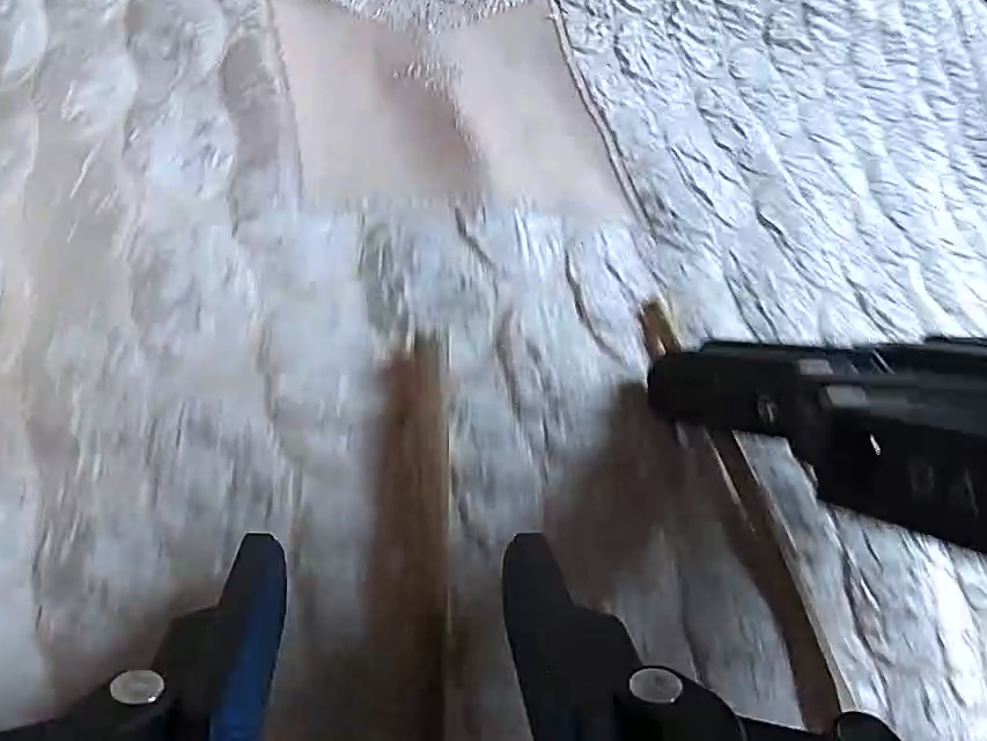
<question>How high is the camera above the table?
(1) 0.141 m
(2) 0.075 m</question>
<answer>(1) 0.141 m</answer>
